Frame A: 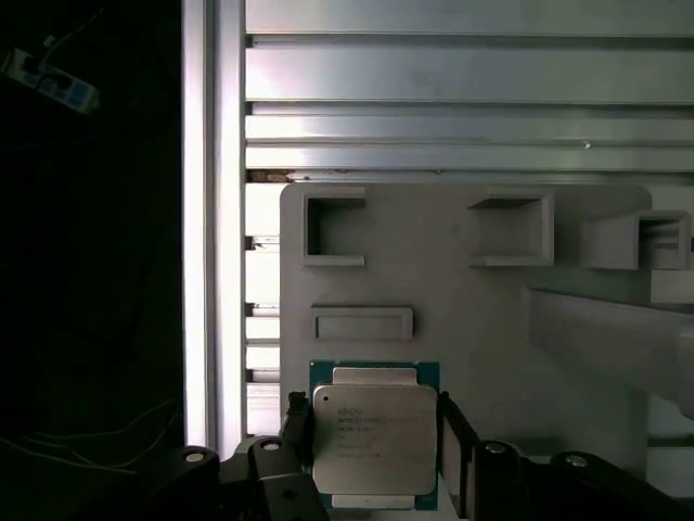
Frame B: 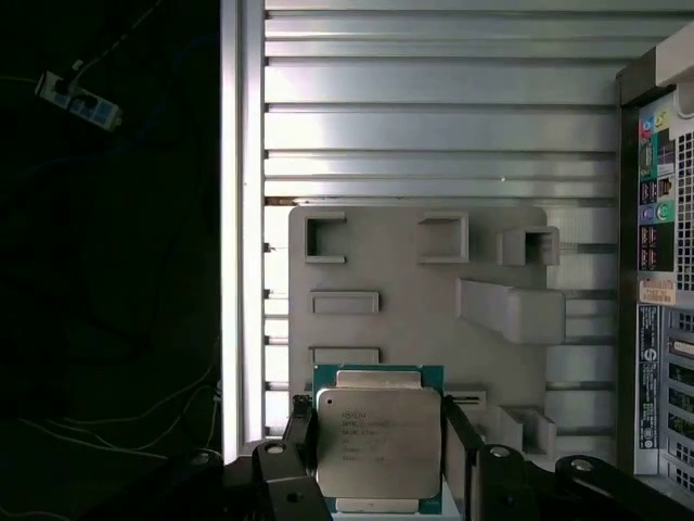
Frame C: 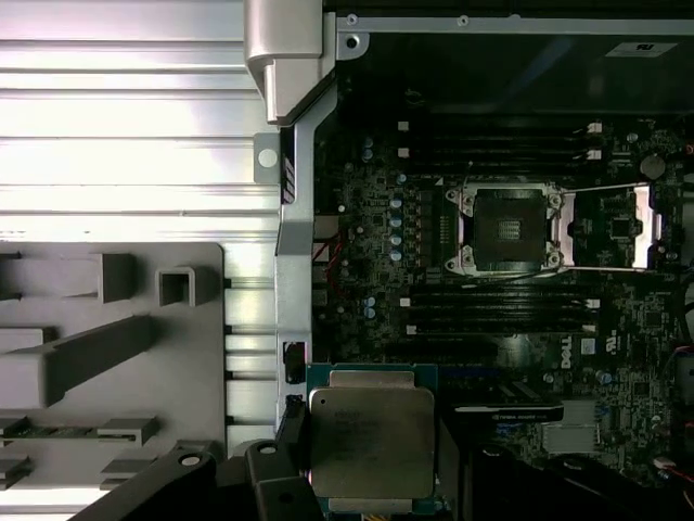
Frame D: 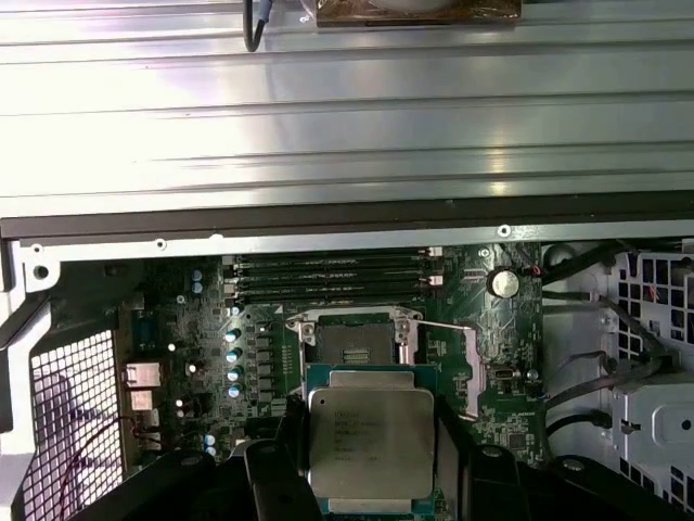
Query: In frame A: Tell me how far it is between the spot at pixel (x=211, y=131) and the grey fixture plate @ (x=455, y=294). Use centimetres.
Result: Roughly 17.3 centimetres in a straight line.
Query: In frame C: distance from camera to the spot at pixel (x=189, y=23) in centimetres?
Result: The depth is 35.4 centimetres.
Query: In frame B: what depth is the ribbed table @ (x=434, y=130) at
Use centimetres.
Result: Looks like 36.4 centimetres.
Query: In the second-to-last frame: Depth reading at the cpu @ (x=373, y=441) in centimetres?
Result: 14.3 centimetres.
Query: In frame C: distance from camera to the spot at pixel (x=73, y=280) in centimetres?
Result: Around 35.8 centimetres.
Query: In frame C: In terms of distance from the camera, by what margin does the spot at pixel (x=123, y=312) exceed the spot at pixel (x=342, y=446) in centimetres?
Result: It's 21.7 centimetres farther away.
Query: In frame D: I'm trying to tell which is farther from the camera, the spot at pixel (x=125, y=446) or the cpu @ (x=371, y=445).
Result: The farther one is the spot at pixel (x=125, y=446).
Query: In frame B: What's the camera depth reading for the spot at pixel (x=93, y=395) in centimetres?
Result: 121.0 centimetres.
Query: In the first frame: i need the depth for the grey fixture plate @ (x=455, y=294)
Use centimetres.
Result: 24.9 centimetres.
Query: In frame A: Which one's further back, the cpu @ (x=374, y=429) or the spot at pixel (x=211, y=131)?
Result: Farther: the spot at pixel (x=211, y=131)
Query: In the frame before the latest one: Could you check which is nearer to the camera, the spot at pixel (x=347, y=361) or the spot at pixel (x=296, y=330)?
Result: The spot at pixel (x=296, y=330) is nearer the lens.
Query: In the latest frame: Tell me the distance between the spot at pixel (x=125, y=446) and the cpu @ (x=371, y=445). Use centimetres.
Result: Somewhere around 22.3 centimetres.
